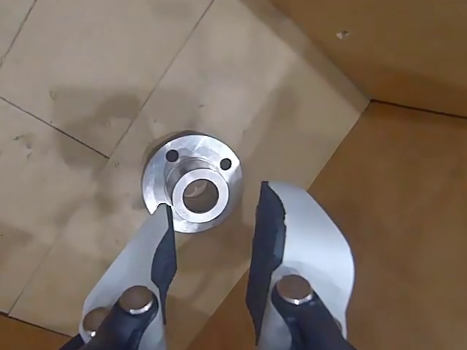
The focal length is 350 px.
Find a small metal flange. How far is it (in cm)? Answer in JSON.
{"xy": [192, 174], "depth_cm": 17.4}
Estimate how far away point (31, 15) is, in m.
0.150
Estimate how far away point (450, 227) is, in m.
0.137
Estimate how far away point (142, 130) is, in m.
0.182
